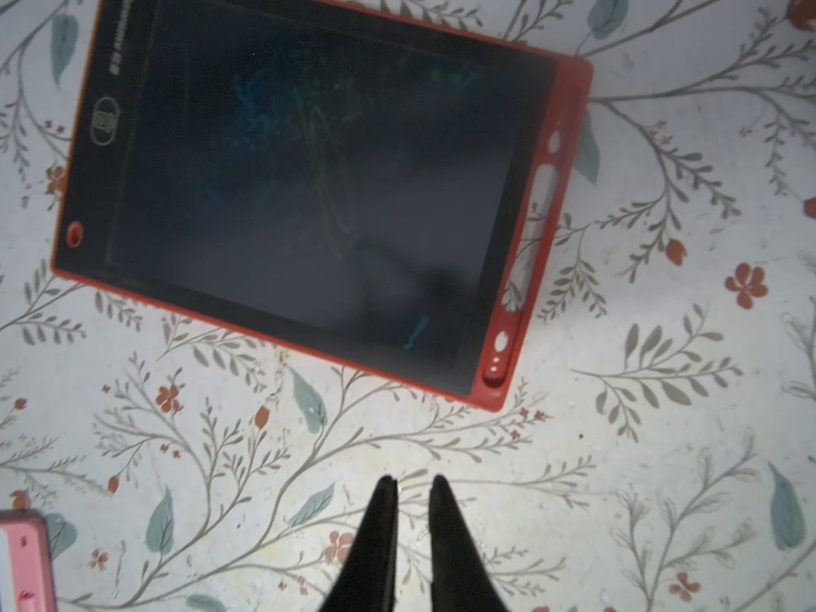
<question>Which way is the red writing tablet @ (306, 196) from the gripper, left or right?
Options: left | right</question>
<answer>left</answer>
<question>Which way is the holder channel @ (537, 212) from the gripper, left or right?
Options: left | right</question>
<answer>right</answer>
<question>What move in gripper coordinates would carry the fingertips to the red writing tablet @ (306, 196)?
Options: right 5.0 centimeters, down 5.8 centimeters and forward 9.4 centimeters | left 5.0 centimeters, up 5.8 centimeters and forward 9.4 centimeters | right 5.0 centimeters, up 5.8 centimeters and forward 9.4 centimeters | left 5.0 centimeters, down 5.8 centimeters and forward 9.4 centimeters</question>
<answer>left 5.0 centimeters, up 5.8 centimeters and forward 9.4 centimeters</answer>
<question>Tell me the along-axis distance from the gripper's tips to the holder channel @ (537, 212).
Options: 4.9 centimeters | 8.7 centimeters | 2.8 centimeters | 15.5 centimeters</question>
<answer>8.7 centimeters</answer>
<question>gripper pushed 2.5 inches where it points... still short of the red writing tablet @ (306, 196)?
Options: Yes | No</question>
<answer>Yes</answer>
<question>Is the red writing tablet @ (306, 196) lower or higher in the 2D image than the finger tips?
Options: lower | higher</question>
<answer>higher</answer>
